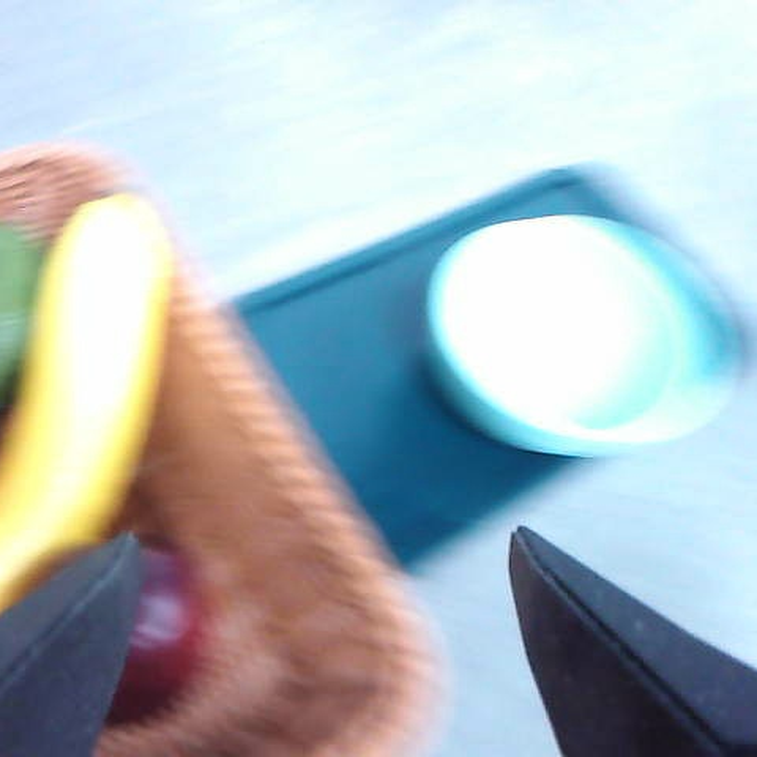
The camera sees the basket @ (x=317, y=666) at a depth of 263 millimeters.
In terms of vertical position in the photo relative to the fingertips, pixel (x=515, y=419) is further up.
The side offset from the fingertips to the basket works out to 4 millimeters left.
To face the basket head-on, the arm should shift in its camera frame down.
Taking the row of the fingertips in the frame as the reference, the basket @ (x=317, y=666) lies below it.
